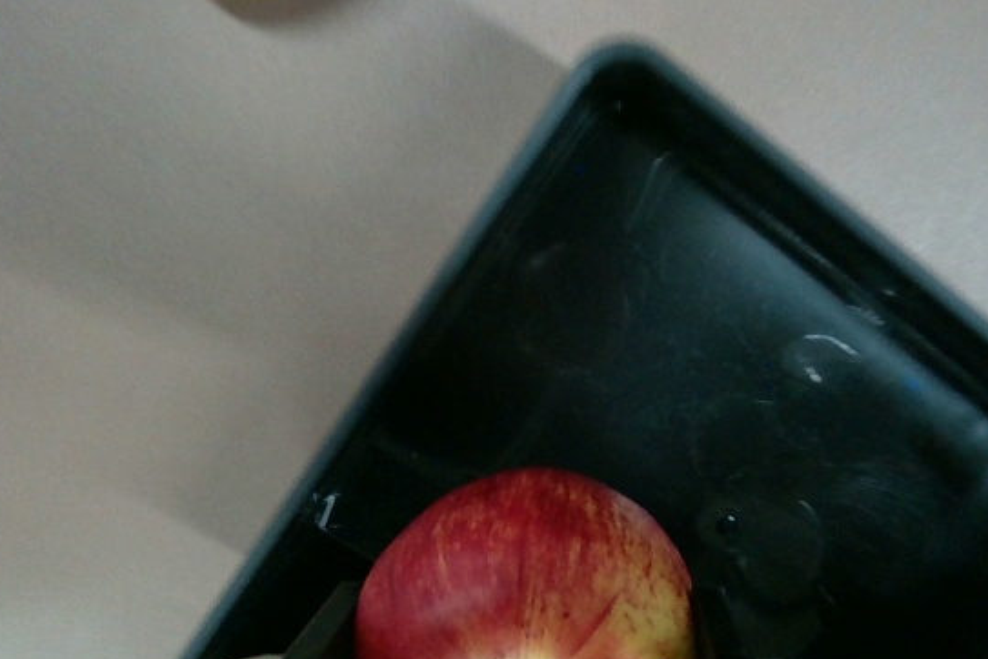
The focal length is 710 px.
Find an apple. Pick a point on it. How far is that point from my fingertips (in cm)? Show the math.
Where the fingertips would meet: pixel (531, 636), depth ~ 16.4 cm
Apple: pixel (528, 628), depth ~ 12.6 cm
Ahead = object depth - fingertip depth = 12.6 - 16.4 = -3.8 cm
Right of the fingertips ~ 0.2 cm
Down from the fingertips ~ -1.6 cm
Total distance = sqrt(ahead**2 + right**2 + down**2) = sqrt((-3.8)**2 + 0.2**2 + (-1.6)**2) = 4.1 cm
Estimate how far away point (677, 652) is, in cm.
13.2
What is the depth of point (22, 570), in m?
0.325
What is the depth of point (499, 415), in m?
0.293
